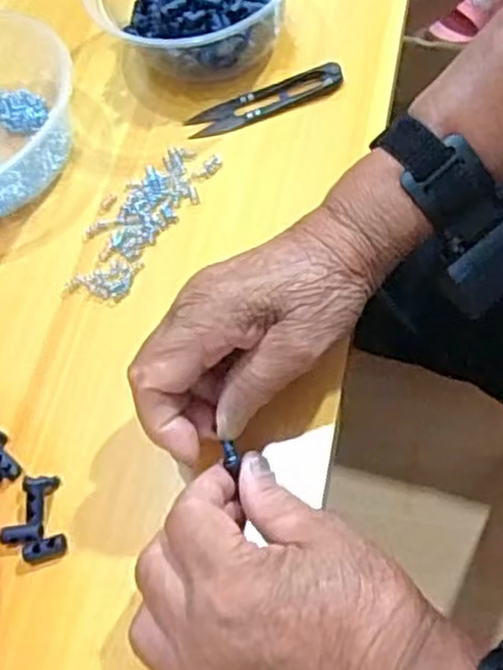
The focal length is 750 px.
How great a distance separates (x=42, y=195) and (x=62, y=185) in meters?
0.013

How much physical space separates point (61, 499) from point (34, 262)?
0.140m

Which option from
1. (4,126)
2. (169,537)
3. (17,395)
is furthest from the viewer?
(4,126)

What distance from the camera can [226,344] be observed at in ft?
1.092

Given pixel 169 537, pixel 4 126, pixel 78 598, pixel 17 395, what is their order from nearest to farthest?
pixel 169 537, pixel 78 598, pixel 17 395, pixel 4 126

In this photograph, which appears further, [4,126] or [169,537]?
[4,126]

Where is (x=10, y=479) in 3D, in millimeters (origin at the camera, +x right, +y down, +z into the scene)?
(-114, 66, 397)

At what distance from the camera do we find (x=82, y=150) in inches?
18.86

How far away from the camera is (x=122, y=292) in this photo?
432mm

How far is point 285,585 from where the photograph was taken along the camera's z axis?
300 mm

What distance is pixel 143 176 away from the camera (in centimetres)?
45.7

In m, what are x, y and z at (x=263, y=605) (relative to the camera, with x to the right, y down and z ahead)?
(0.007, 0.097, 0.295)

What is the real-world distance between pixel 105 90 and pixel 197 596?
0.332 meters

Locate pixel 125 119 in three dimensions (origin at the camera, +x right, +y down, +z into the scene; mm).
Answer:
(-80, -141, 486)

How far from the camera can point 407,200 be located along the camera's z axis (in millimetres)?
336

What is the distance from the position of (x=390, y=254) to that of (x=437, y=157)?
0.164 feet

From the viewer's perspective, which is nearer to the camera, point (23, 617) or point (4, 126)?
point (23, 617)

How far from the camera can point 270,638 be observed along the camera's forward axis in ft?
0.965

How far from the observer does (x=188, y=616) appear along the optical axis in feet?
1.010

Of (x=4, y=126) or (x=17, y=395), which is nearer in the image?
(x=17, y=395)

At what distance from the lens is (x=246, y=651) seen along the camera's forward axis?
295 mm

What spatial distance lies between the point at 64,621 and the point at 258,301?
0.166 metres

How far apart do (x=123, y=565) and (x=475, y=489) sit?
574 mm
